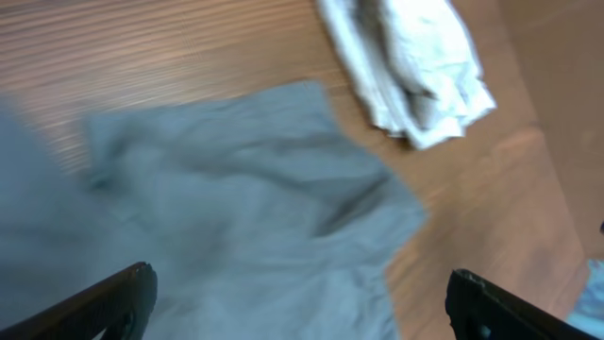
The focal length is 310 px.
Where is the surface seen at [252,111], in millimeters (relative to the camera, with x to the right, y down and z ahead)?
(-61, -71, 369)

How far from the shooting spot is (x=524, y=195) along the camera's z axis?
664mm

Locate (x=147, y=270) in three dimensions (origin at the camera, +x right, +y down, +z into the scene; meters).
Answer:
(-0.047, 0.030, 0.092)

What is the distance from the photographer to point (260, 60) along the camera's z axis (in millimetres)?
384

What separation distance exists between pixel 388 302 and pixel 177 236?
0.30 meters

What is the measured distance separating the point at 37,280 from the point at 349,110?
39.0 cm

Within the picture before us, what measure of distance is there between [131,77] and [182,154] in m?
0.09

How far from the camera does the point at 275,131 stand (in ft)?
1.25

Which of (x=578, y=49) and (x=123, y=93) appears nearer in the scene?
(x=123, y=93)

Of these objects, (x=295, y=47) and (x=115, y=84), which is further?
(x=295, y=47)

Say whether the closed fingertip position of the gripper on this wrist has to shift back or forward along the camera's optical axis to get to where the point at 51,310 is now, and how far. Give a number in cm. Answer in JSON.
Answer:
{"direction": "back", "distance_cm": 3.2}

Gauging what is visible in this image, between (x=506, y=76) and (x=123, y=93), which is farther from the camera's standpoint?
(x=506, y=76)

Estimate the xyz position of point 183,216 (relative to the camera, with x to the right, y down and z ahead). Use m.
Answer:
(-0.123, 0.047, 0.314)

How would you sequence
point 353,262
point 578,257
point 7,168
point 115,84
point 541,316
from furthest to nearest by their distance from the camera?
point 578,257, point 353,262, point 115,84, point 7,168, point 541,316

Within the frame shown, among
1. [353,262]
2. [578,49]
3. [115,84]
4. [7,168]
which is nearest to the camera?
[7,168]

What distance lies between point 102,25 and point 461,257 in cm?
60.3

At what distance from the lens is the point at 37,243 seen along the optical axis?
0.25 metres

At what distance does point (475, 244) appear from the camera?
55.2 centimetres

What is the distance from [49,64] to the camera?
27.5 centimetres

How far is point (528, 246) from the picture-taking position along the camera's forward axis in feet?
2.11

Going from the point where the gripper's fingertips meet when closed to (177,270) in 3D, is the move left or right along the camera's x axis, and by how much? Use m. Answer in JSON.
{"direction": "left", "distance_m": 0.124}

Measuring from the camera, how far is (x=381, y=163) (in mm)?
463

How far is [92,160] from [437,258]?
19.33 inches

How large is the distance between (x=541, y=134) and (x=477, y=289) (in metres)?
0.86

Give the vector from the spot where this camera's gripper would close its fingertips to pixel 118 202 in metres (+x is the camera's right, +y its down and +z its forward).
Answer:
(-0.173, -0.004, 0.192)

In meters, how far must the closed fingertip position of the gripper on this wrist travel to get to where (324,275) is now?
0.31

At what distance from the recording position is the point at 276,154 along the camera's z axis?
0.38m
